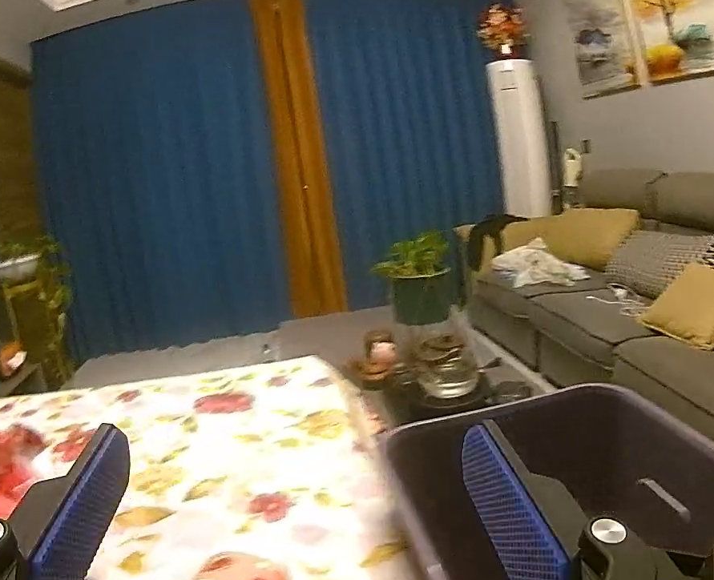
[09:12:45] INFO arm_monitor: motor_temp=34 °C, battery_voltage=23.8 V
- I'd like to know the distance between the spot at pixel 494,67 and the dark purple bin at 618,486. (in feet) Leave out the unit.
= 11.1
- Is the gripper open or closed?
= It is open.
- Tell me how far into the scene the spot at pixel 368,126 sits, measured from the camera. (in feet) Leave out the unit.
= 10.8
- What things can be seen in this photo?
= There is a table with a floral cloth, a dark plastic bin, a grey sofa with cushions, potted plants, long curtains, wall pictures and a tall white unit.
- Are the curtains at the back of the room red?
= No, they're blue.
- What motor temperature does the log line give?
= 34 °C
- At what distance from the camera does the plant at 417,278 appear (feet)? Leave out the unit.
= 4.7
